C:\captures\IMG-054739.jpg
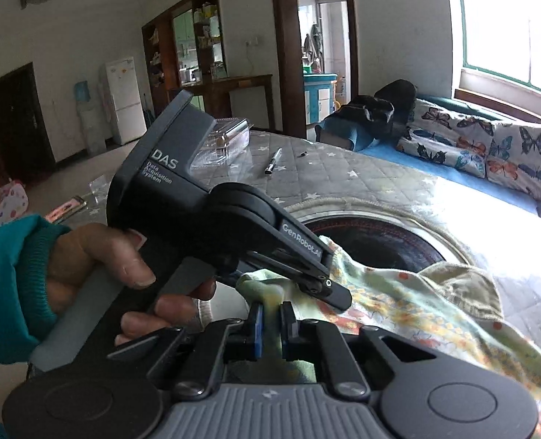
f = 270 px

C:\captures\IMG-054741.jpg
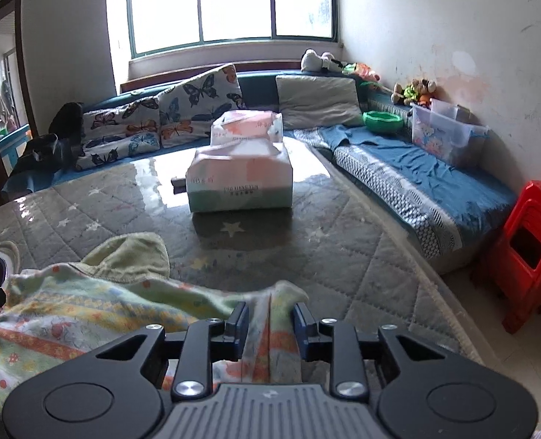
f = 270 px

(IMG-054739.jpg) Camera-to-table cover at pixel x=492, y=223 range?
The table cover at pixel x=492, y=223 sits about 32.6 cm away.
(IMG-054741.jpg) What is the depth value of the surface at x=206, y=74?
It's 157.6 cm away.
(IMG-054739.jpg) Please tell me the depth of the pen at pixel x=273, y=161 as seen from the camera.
I'd say 53.2 cm.
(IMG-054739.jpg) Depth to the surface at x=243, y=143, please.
The camera is 62.2 cm from the surface at x=243, y=143.
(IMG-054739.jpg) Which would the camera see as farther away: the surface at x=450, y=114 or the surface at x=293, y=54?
The surface at x=293, y=54 is the more distant one.
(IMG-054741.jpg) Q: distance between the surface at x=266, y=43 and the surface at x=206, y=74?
It's about 99.1 cm.
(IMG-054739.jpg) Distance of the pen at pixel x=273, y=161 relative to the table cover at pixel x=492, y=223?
The distance is about 41.5 cm.
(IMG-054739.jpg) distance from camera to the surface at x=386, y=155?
The depth is 142.2 cm.
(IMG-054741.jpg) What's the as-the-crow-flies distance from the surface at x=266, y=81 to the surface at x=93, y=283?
Just about 185.2 cm.
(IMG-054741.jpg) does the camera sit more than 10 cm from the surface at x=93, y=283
Yes
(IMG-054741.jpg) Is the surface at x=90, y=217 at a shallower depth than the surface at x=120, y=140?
Yes
